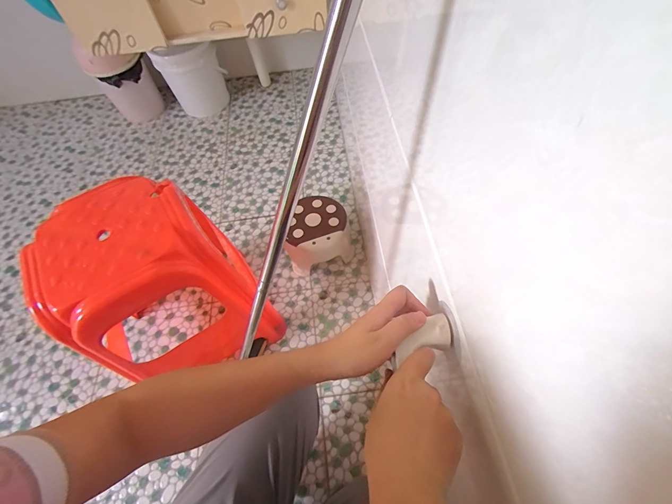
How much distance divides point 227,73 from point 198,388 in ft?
4.996

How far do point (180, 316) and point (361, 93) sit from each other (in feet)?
4.061

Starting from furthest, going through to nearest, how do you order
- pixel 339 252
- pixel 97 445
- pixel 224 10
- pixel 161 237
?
pixel 224 10 > pixel 339 252 > pixel 161 237 > pixel 97 445

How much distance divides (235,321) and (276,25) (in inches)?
38.23

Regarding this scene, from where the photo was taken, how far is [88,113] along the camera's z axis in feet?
4.918

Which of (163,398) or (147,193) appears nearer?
(163,398)

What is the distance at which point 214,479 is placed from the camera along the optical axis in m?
0.455

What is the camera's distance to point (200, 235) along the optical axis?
0.569 meters

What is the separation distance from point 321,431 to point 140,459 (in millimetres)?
546

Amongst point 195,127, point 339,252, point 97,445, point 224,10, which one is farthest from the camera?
point 195,127

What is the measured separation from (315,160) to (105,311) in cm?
92.5

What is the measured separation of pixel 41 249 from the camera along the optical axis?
53.8cm

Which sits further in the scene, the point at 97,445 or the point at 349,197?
the point at 349,197

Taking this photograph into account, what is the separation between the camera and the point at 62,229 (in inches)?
21.63

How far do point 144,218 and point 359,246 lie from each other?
0.629 meters

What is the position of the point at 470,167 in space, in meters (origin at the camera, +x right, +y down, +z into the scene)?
(0.505, -0.316, 1.165)

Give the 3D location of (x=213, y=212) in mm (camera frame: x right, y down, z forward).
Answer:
(-452, -146, 1142)

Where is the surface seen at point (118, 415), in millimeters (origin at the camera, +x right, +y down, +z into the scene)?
(-189, 143, 270)

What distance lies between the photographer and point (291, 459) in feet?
1.645

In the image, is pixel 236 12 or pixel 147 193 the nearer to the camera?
pixel 147 193

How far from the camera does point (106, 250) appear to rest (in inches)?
20.36

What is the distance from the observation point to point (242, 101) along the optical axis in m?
1.477

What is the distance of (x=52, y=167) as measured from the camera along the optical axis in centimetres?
131.2
